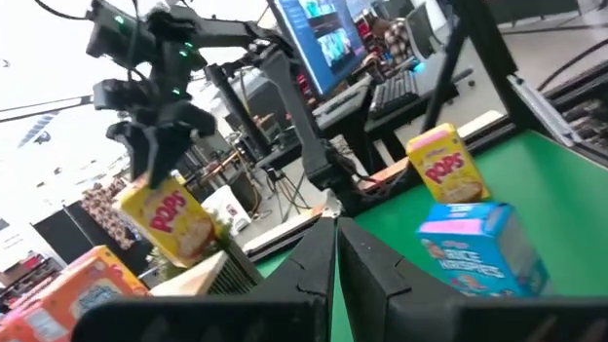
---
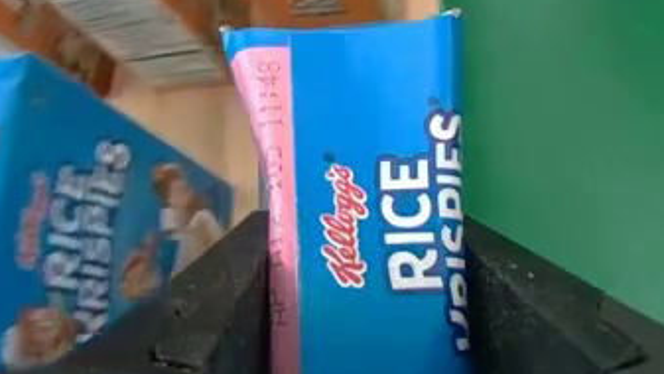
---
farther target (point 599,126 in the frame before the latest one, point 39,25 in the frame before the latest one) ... point 39,25 in the frame before the latest one
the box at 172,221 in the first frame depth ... 42 centimetres
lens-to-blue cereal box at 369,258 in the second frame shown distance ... 8 centimetres
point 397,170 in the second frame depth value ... 9 centimetres
